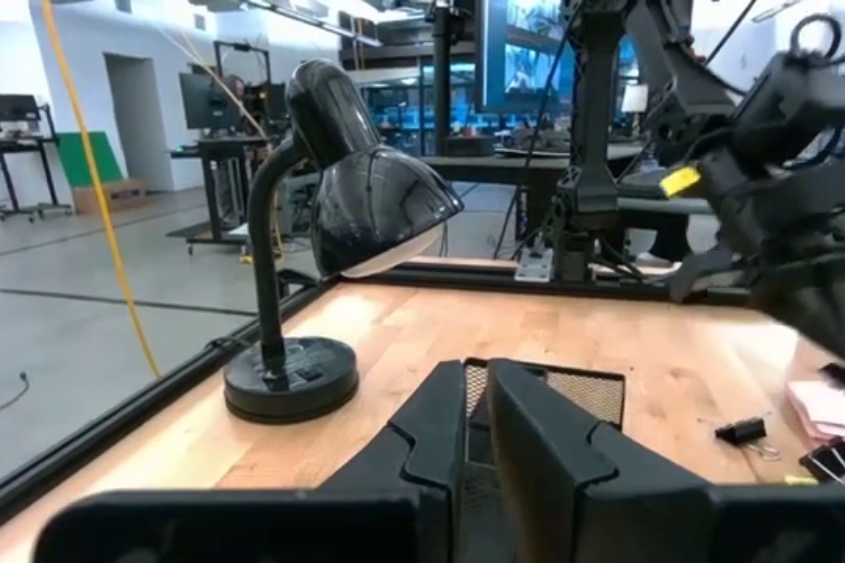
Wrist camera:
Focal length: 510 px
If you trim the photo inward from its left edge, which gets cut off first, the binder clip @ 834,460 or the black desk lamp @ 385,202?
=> The black desk lamp.
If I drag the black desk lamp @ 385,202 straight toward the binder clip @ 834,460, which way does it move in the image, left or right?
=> Right.
